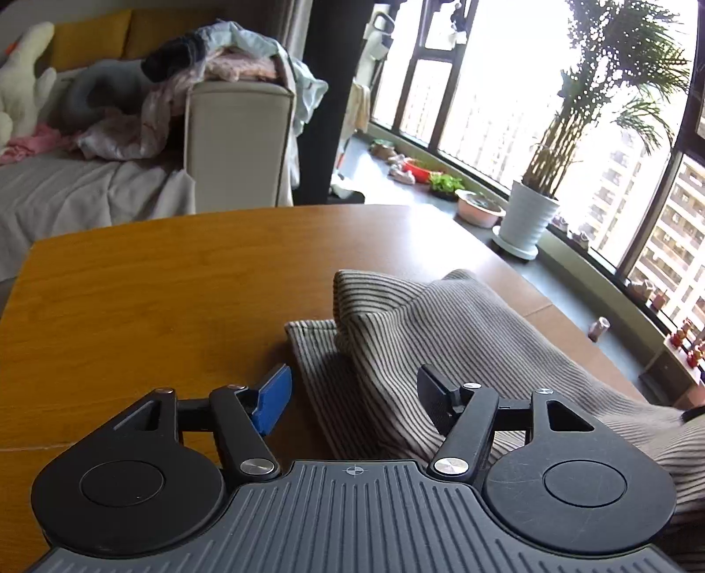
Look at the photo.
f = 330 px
<question>Tell me the distance from the viewpoint to the spot at x=302, y=26. Measure in centimeters. Format: JSON</question>
<answer>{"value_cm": 84.4}</answer>
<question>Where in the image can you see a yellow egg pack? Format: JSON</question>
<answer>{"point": null}</answer>
<question>Is there a potted plant in view? Format: JSON</question>
<answer>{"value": true}</answer>
<question>At what distance from the camera does the spot at x=451, y=169 appear? Measure in centimeters. Format: JSON</question>
<answer>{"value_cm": 251.7}</answer>
